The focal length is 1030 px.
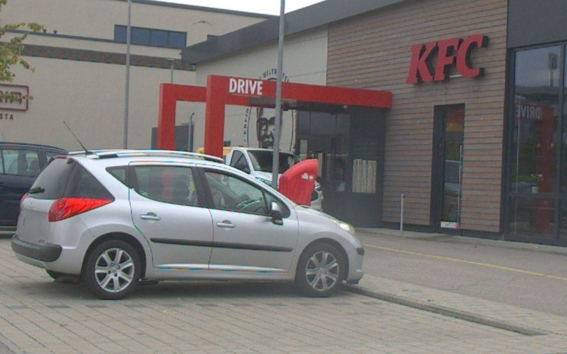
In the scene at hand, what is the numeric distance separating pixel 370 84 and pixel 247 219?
17.2 meters

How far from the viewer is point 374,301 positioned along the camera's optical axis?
11.7 meters

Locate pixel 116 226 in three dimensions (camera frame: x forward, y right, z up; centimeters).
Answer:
(1058, -173, -49)

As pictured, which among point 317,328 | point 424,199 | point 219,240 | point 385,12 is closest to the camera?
point 317,328

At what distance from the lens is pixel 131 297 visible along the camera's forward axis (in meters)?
10.8

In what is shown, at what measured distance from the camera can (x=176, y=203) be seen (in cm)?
1099

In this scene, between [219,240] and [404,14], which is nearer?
[219,240]

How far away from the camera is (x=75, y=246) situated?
10.4 metres

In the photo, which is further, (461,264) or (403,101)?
(403,101)

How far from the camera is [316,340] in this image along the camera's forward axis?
8.79m

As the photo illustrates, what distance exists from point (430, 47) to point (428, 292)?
46.0 ft

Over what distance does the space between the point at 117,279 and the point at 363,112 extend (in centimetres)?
1692

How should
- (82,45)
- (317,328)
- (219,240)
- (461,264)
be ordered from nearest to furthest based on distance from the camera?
(317,328), (219,240), (461,264), (82,45)

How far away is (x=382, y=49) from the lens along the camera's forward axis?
90.8ft

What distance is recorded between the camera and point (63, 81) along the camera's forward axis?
156ft

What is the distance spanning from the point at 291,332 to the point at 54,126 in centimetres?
3993

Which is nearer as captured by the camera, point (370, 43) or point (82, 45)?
point (370, 43)

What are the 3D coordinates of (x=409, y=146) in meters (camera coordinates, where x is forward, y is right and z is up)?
(26.47, 3.21, 0.74)

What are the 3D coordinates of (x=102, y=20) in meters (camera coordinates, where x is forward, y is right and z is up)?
(52.12, -9.26, 7.68)

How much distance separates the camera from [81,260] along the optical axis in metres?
10.4

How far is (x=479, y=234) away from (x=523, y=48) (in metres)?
4.19

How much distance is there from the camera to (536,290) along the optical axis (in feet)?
43.9

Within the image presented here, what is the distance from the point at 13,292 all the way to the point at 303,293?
3.40m
